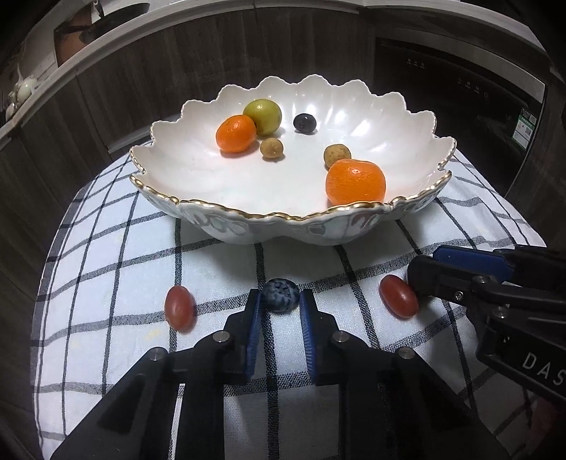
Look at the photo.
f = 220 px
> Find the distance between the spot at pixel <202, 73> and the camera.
47.7 cm or so.
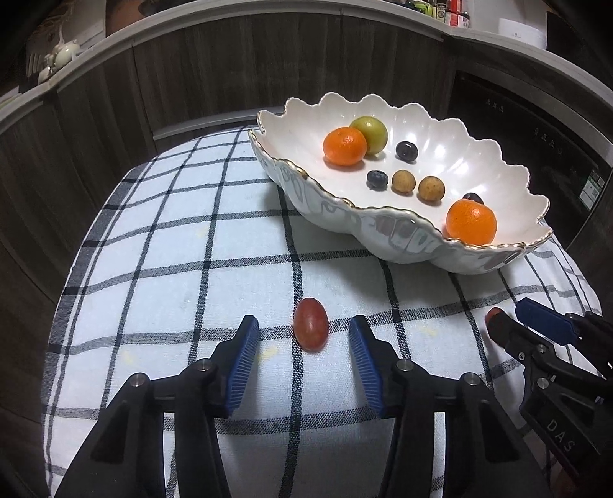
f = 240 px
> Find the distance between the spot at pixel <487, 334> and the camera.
12.0 cm or so.
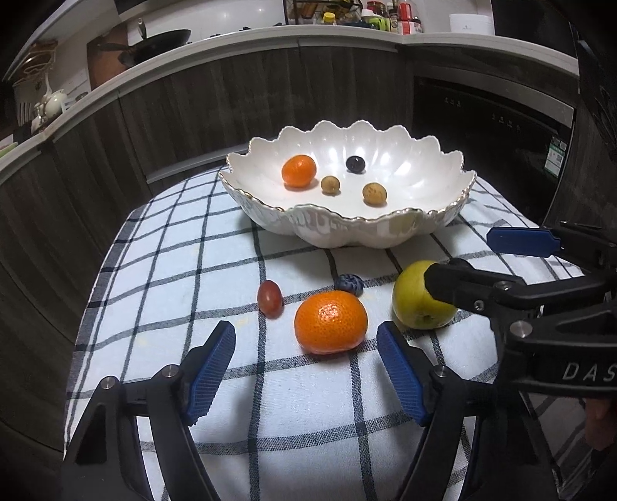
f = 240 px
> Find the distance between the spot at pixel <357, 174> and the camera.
31.5 cm or so.
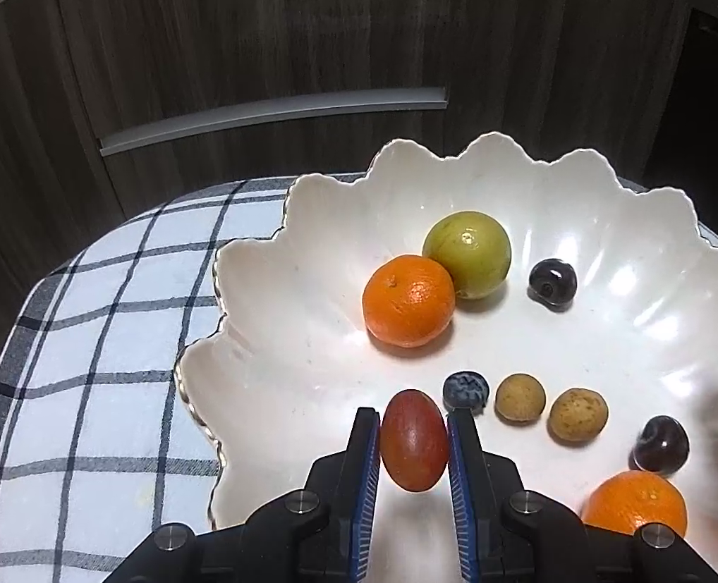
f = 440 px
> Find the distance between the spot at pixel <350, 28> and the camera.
53.5 cm or so.
